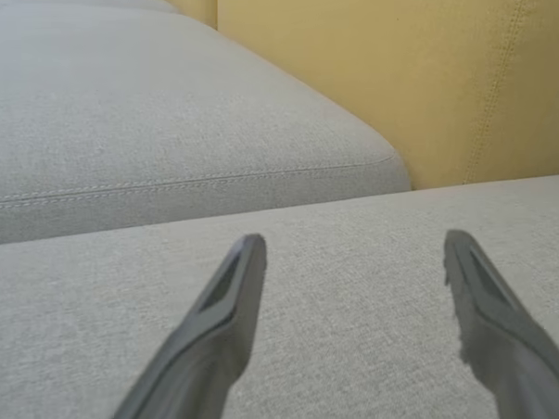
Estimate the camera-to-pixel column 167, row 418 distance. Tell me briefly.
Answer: It's roughly 66 millimeters from the lens.
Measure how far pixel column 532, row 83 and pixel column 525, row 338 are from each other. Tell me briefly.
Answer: 528 millimeters
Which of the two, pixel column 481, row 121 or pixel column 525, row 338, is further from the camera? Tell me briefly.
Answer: Pixel column 481, row 121, it's more distant.
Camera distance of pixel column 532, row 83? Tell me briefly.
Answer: I'd say 495 millimeters.
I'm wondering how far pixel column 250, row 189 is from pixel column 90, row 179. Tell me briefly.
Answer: Best guess: 143 millimeters.
